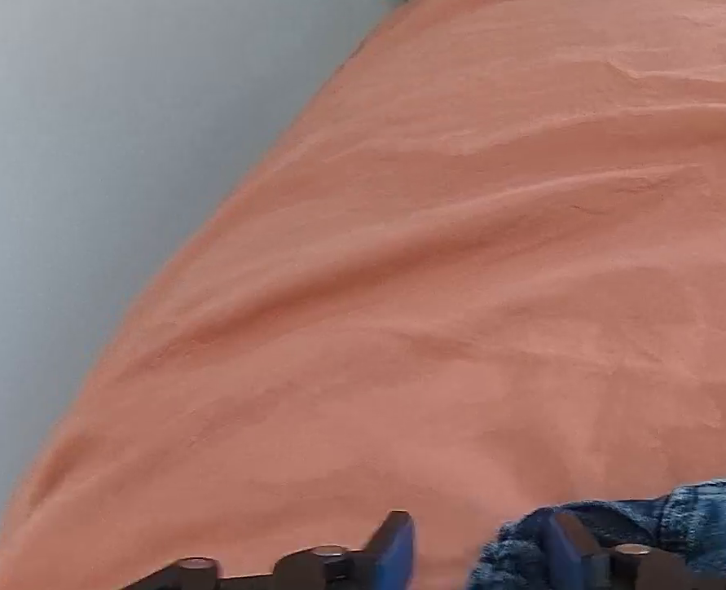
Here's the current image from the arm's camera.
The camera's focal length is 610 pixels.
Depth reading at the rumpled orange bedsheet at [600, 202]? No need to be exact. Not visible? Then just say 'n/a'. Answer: approx. 269 millimeters
